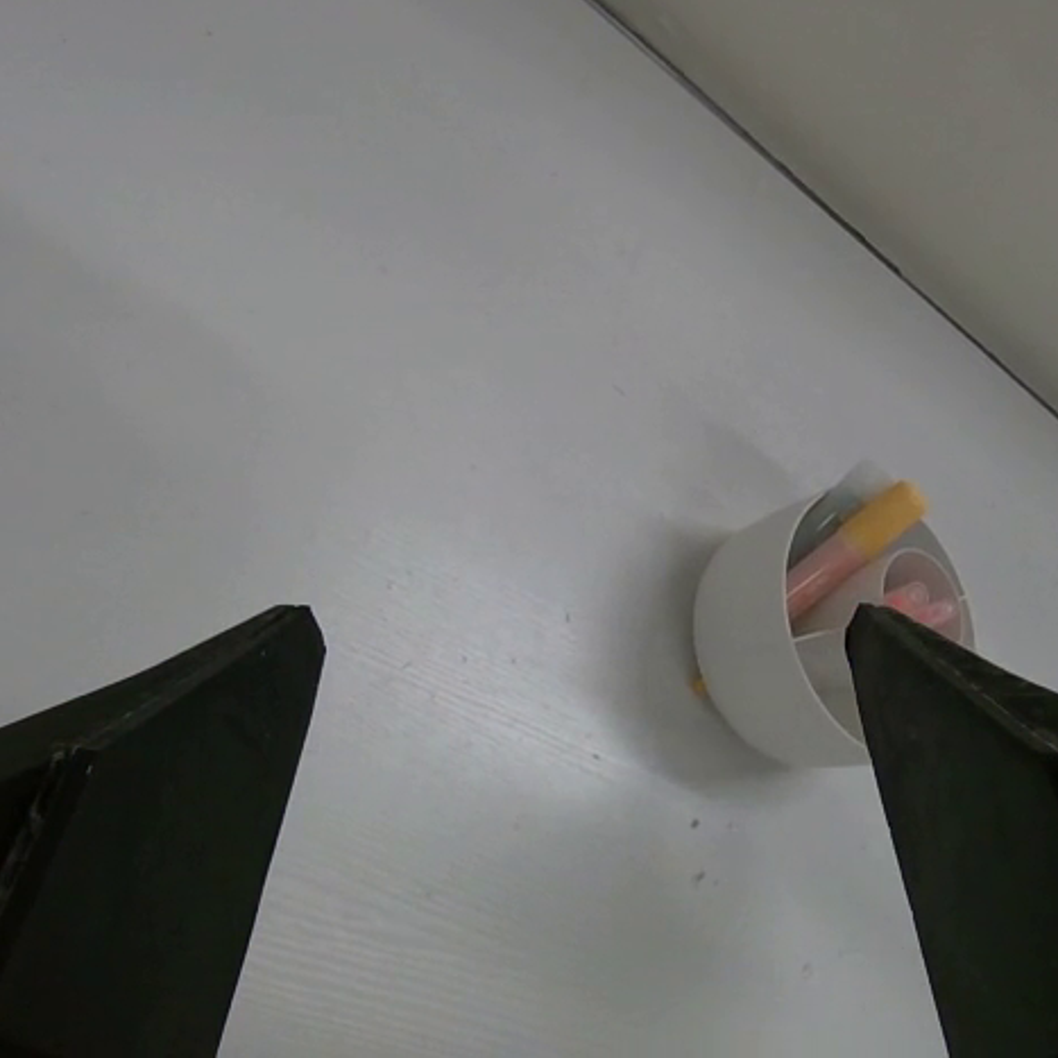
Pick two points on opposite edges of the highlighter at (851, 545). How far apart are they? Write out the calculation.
True size ≈ 8.6 cm
Opposite edges: (786, 599), (919, 489)
Size in the image = √((919 − 786)² + (599 − 489)²) = 173 px
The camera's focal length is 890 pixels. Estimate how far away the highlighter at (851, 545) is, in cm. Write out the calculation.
Distance = focal length × true size / size in the image = 890 × 8.6 / 173 = 44.2 cm
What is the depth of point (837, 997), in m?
0.495
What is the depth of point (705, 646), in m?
0.476
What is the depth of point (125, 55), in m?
0.419
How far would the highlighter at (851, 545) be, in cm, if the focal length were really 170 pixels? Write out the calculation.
Distance = focal length × true size / size in the image = 170 × 8.6 / 173 = 8.5 cm
